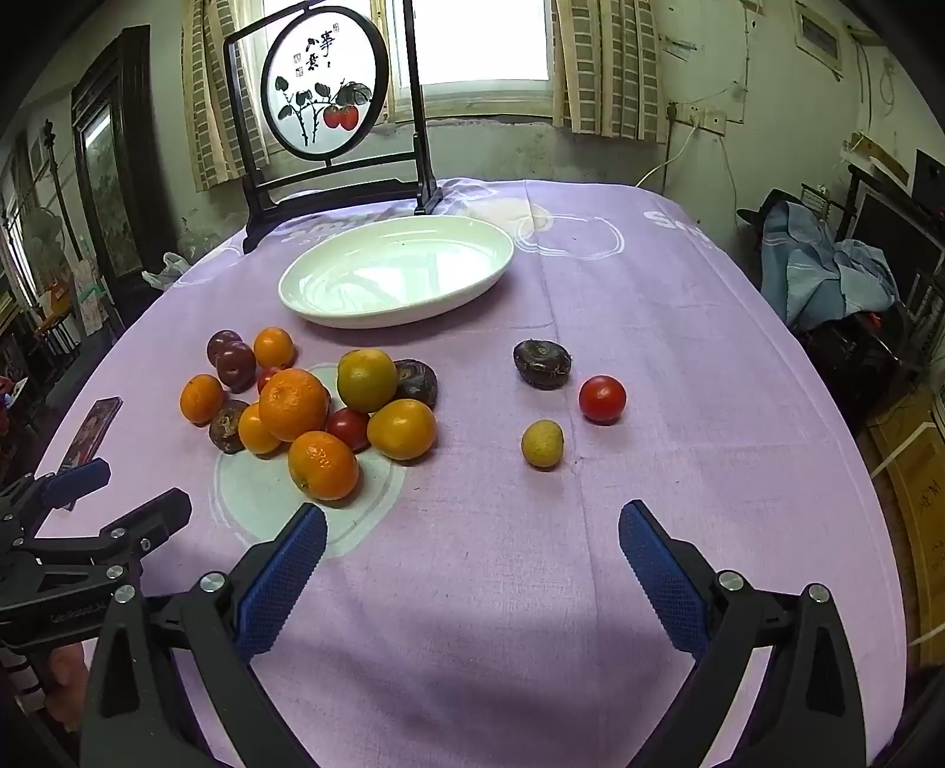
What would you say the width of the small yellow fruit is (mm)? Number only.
25

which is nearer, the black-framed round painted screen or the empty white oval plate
empty white oval plate

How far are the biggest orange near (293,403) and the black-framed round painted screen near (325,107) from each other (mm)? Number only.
539

